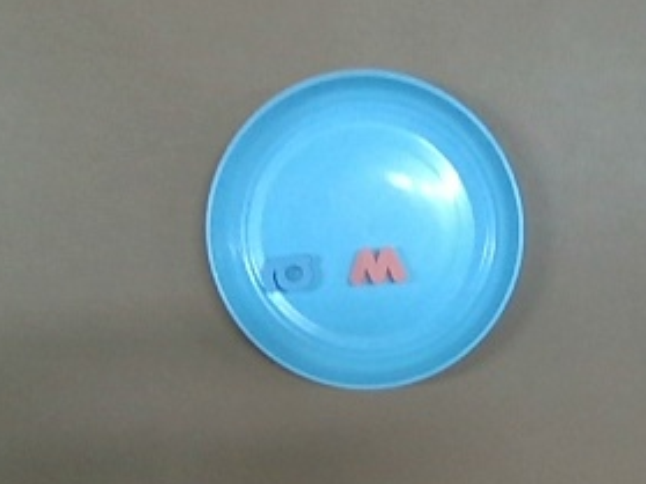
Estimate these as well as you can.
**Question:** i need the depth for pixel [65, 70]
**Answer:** 61.3 cm

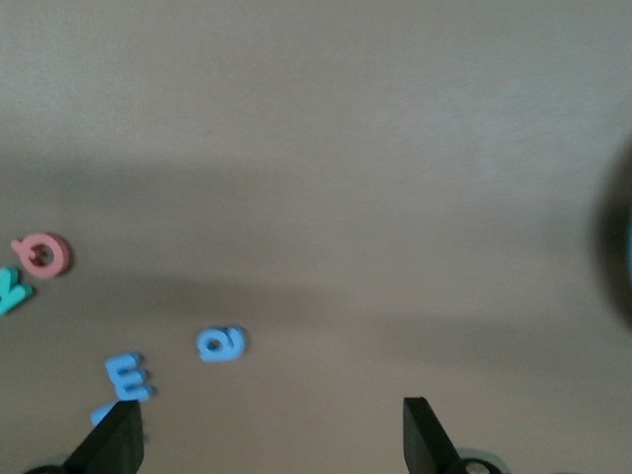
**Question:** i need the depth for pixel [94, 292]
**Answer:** 32.0 cm

